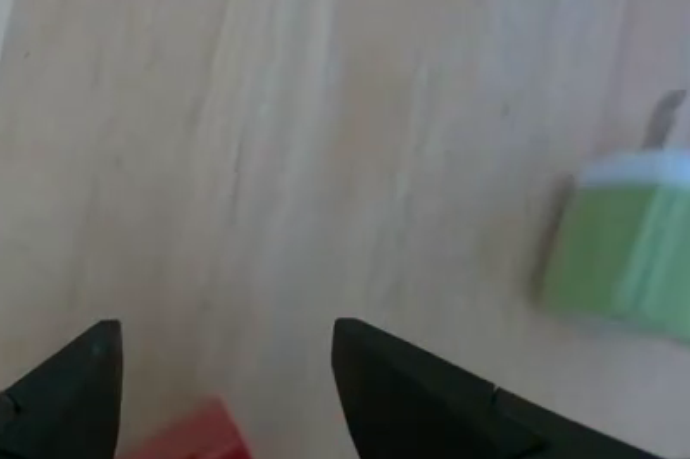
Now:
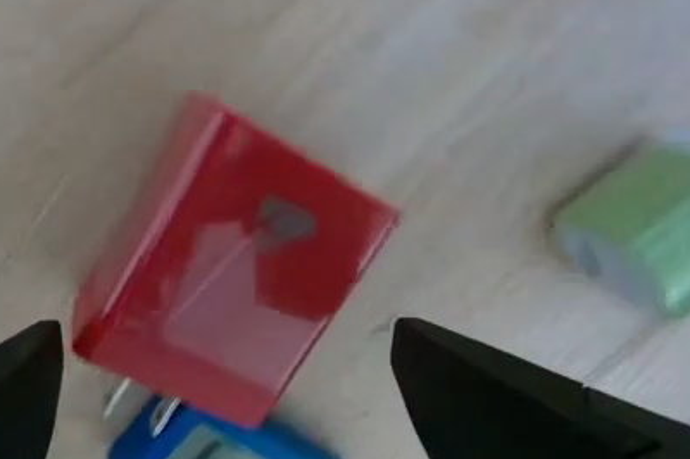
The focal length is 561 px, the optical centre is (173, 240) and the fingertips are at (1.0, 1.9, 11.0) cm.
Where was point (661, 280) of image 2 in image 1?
[673, 327]
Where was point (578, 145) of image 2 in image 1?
[514, 201]
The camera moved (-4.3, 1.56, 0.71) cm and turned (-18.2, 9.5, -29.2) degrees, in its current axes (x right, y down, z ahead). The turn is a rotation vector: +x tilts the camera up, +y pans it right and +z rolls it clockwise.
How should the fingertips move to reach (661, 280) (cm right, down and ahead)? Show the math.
Same point in image 1: (673, 327)
Lens distortion: small
With the camera's turn undone = (673, 327) rotated by (18.2, -9.5, 29.2) degrees = (463, 331)
Shift in x = 463 - 661 = -198 px
Pixels from centre = 463 - 173 = 290 px
Depth = (focal length × move right - pixels from centre × move ahead) / shift = (561 × (-4.3) - 290 × 0.71) / (-198) = (-2412.3 - 205.9) / (-198) = -2618.2 / (-198) = 13.2 cm
Right of the camera ≈ 11.7 cm
Down from the camera ≈ 1.0 cm
From the fingertips = (right, down, depth) - fingertips = (11.7, 1.0, 13.2) - (1.0, 1.9, 11.0) = (10.7, -0.9, 2.2) cm
Between the fingers? no
